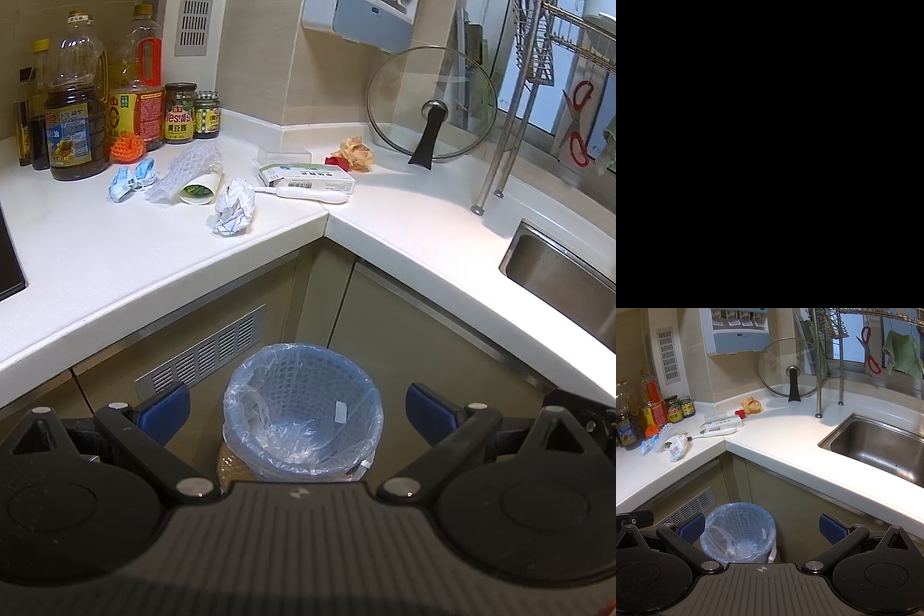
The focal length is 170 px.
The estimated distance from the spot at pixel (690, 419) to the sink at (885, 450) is 86.7cm.
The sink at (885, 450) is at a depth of 62.6cm.
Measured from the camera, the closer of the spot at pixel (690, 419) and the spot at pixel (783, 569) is the spot at pixel (783, 569).
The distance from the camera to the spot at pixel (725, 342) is 53.5cm.
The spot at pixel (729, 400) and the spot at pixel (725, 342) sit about 25.9cm from each other.
